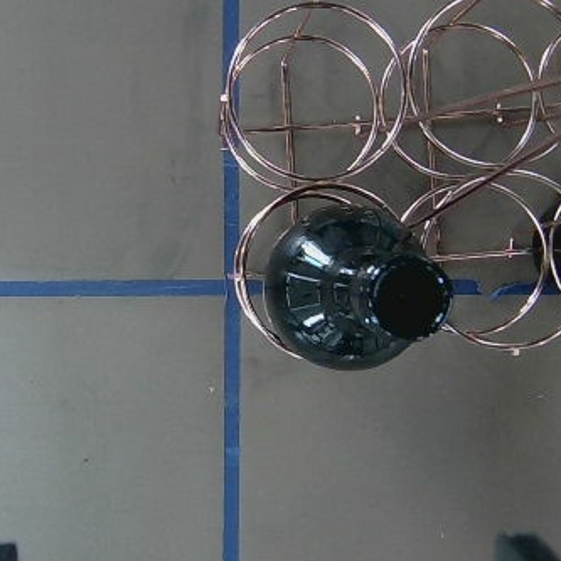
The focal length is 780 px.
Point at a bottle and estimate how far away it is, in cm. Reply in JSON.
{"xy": [356, 292], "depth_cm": 25.4}
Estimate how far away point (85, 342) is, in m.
0.49
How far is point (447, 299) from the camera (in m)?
0.23
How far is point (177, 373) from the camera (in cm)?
49.2
